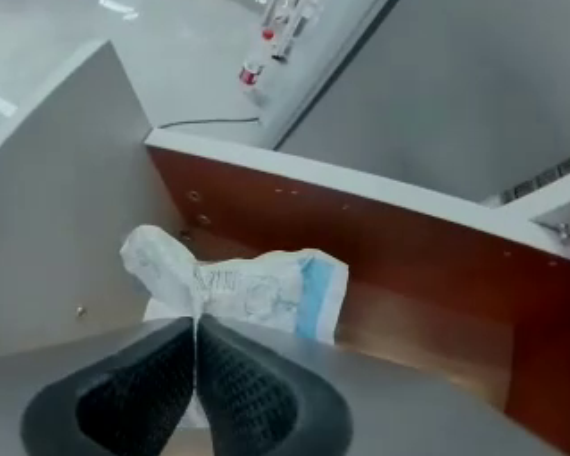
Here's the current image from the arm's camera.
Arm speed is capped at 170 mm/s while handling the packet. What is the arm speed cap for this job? 170 mm/s
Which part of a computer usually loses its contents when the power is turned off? RAM
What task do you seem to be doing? You seem to be putting a white packet into a wooden compartment or taking it out.
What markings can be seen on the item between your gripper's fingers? It has faint dark printing and a light blue stripe near one end.
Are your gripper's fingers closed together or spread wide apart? Closed together
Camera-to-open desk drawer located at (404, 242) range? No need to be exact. 15cm
